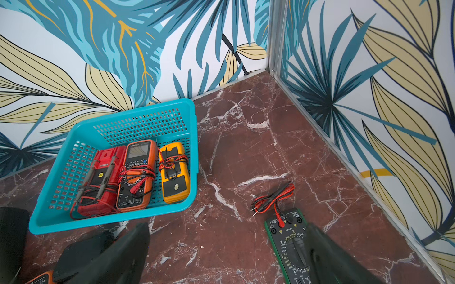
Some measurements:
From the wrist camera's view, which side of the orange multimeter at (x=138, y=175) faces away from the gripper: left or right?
left
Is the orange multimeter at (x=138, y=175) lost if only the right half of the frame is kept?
yes
